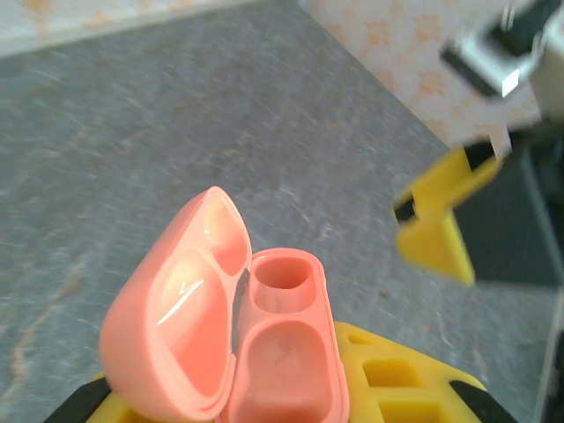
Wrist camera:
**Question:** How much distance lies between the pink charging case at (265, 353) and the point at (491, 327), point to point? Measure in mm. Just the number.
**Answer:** 493

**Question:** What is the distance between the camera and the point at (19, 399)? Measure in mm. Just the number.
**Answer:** 240

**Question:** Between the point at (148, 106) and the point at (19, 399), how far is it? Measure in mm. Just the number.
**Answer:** 306

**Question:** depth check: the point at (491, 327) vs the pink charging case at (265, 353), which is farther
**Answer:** point at (491, 327)

